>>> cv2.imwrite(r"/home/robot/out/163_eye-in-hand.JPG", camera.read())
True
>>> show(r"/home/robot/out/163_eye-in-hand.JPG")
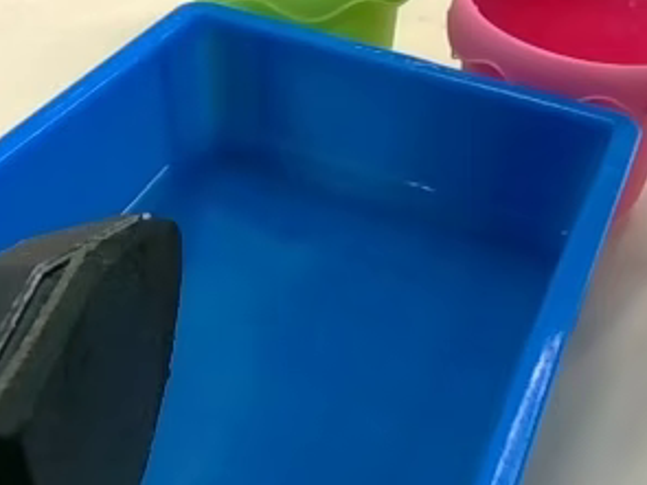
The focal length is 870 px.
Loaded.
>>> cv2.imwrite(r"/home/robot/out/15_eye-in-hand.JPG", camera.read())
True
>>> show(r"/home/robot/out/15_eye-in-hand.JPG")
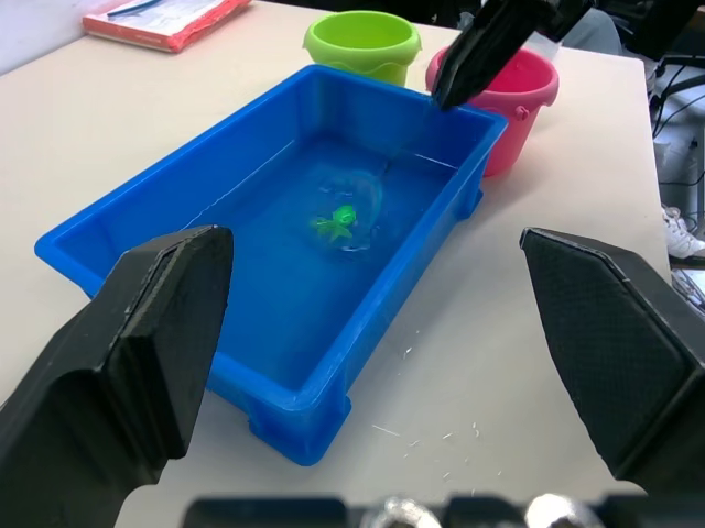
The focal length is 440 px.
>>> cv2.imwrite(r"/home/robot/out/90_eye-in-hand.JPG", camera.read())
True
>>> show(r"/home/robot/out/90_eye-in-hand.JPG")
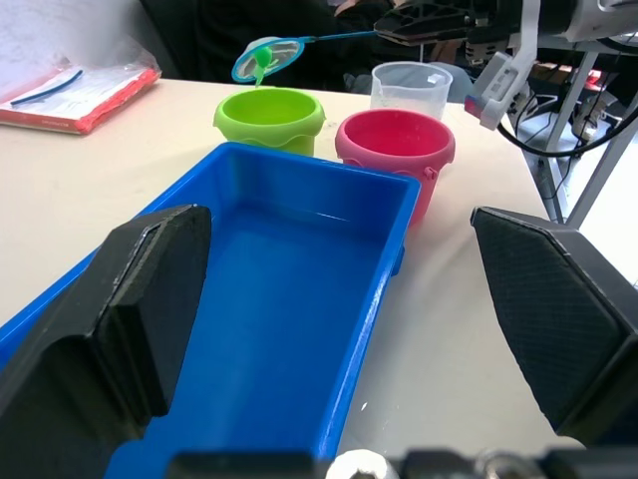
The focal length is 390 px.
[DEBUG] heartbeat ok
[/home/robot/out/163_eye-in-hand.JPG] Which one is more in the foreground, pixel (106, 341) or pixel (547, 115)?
Pixel (106, 341), by the look of it.
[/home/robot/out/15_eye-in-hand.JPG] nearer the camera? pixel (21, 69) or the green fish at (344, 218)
Closer: the green fish at (344, 218)
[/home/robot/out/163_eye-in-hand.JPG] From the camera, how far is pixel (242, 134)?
About 14.0 inches.
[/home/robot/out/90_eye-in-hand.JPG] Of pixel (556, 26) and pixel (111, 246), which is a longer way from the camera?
Pixel (556, 26) sits farther back.
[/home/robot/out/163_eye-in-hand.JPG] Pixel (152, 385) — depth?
Approximately 3.6 inches.
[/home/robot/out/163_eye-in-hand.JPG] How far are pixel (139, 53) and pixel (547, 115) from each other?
That's roughly 5.7 inches.
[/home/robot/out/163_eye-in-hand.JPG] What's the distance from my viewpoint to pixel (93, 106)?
Its depth is about 11.5 inches.
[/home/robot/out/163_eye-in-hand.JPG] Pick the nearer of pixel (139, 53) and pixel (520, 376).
That would be pixel (520, 376).
